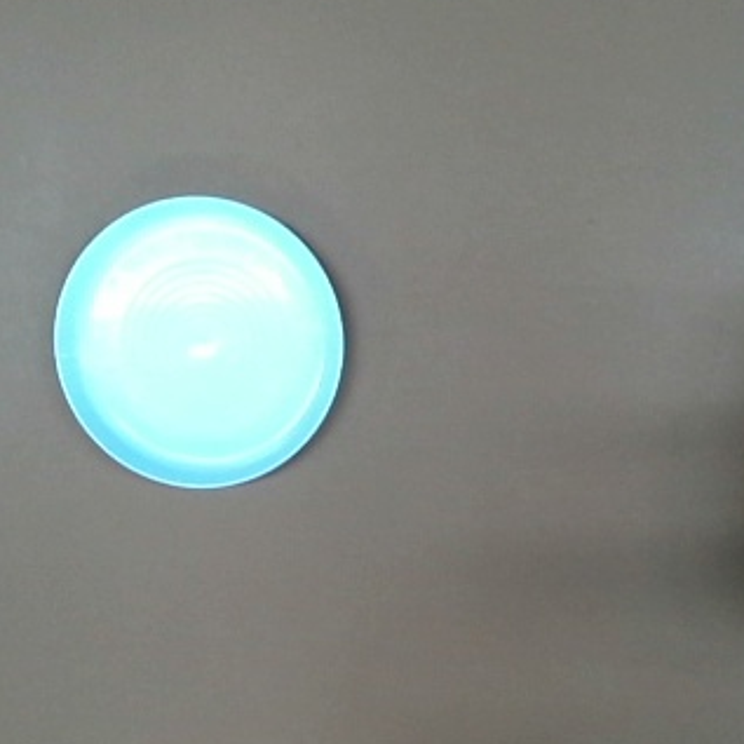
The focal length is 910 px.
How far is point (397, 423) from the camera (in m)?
0.604
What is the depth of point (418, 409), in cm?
60.3
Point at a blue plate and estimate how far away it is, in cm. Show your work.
Position in the image: (198, 318)
Endpoints: (199, 198), (199, 487)
Size in pixels = 487 - 198 = 289 px
Actual size: about 18.3 cm
Distance = focal length * actual size / size in pixels = 910 * 18.3 / 289 = 57.6 cm
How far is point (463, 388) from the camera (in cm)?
60.1
